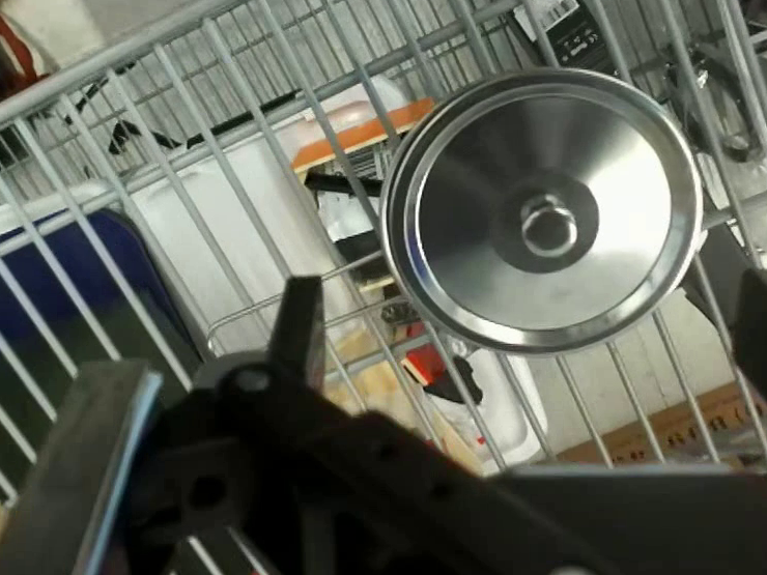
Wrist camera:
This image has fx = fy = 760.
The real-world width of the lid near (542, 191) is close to 10.4 cm.
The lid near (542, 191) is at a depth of 25.5 cm.
